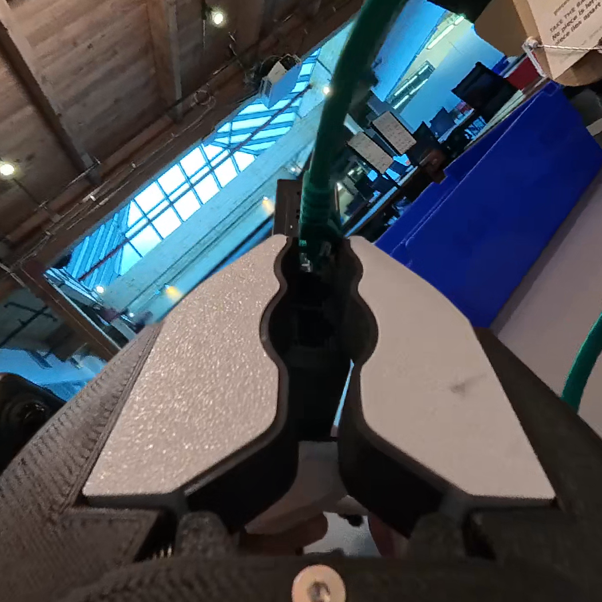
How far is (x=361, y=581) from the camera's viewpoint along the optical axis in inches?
2.09

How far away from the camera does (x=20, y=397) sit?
20.7 cm

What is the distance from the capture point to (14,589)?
0.058 meters

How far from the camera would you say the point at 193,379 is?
84 millimetres

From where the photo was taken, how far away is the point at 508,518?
0.205ft
